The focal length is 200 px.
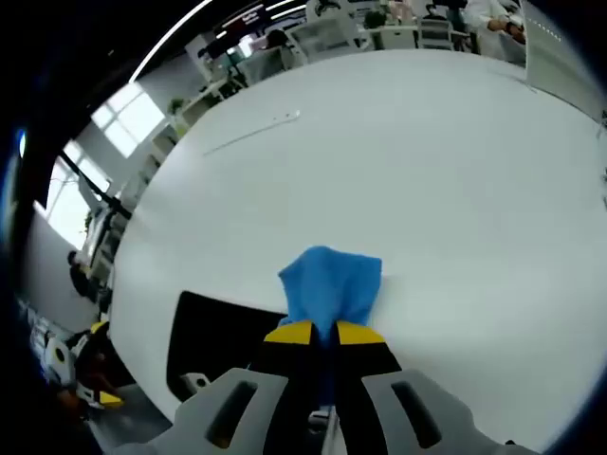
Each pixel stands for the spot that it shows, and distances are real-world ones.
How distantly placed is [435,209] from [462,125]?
0.600ft

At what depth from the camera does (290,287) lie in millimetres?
124

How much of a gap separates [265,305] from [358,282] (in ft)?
0.36

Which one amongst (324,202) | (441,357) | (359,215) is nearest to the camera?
(441,357)

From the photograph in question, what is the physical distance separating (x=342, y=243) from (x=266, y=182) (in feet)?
0.52

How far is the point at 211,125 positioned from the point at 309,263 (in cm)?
77.5

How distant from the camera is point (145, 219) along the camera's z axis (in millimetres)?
448

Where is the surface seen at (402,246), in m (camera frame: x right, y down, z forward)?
(0.080, 0.014, 0.168)

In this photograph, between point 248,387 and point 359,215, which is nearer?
point 248,387

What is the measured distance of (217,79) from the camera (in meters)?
2.86

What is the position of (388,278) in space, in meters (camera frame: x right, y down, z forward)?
(0.064, 0.040, 0.159)

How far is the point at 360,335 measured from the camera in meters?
0.09

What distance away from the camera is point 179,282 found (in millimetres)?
249

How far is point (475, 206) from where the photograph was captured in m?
0.16

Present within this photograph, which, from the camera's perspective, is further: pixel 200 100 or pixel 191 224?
pixel 200 100

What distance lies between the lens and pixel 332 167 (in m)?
0.25

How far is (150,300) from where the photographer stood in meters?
0.26

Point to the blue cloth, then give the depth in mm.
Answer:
[331, 284], 112 mm
